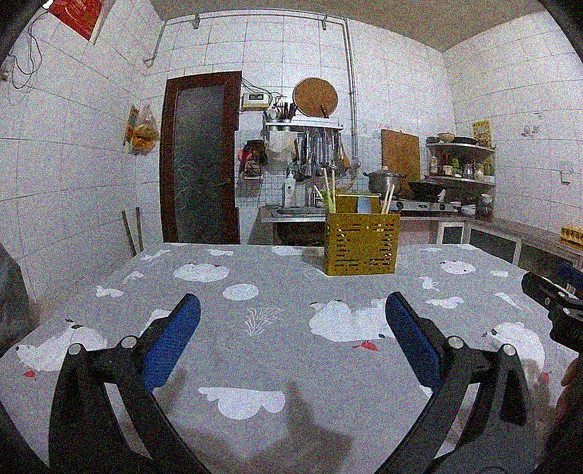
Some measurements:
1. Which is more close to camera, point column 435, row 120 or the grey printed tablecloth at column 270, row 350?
the grey printed tablecloth at column 270, row 350
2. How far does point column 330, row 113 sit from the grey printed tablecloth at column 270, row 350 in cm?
180.6 cm
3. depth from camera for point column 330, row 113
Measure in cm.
162.4 cm
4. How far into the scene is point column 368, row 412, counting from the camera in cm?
14.0 cm
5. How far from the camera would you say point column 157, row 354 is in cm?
6.3 cm
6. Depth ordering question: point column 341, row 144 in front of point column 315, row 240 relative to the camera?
no
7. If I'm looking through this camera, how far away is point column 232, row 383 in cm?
17.8 cm
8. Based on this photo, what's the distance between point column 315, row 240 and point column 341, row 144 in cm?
85.5 cm
